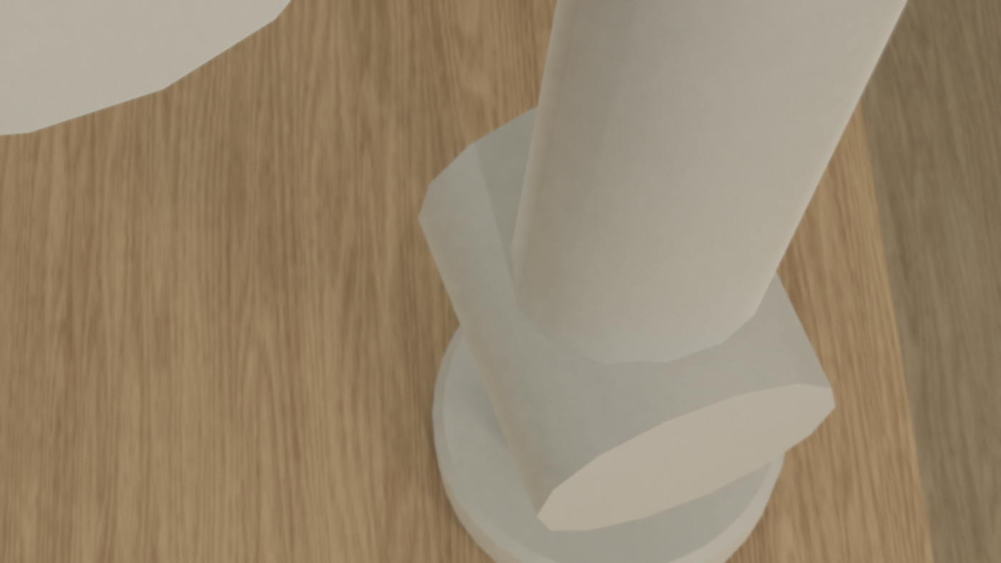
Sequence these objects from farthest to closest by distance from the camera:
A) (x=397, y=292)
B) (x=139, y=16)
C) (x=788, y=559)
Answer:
(x=397, y=292) > (x=788, y=559) > (x=139, y=16)

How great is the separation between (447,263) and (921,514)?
22.5cm

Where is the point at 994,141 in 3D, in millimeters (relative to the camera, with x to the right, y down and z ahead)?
(482, -137, 1821)

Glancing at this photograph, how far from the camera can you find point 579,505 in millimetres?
575

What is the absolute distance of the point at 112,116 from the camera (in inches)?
30.32

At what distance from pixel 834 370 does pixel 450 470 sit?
15.9cm

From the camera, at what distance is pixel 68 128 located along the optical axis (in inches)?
30.24

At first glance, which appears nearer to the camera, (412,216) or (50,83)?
(50,83)

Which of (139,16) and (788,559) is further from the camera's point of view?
(788,559)

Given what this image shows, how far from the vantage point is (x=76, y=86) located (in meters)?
0.288

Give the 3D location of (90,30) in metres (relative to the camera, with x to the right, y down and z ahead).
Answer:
(-0.061, -0.037, 0.277)

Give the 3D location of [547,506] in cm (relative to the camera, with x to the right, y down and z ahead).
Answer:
(1.4, 6.8, 56.3)

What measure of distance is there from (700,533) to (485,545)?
0.079 m

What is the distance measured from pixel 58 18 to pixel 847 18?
175mm

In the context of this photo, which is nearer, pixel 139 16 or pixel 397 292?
pixel 139 16

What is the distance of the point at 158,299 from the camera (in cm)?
73.7

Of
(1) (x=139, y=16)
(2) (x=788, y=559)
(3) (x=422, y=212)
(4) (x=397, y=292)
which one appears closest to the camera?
(1) (x=139, y=16)

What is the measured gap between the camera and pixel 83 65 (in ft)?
0.932

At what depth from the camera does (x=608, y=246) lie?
48.0cm

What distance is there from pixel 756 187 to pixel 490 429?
254 millimetres

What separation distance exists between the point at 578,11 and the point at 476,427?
0.943 ft

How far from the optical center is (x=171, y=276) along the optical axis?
741 mm

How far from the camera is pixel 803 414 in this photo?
1.889ft
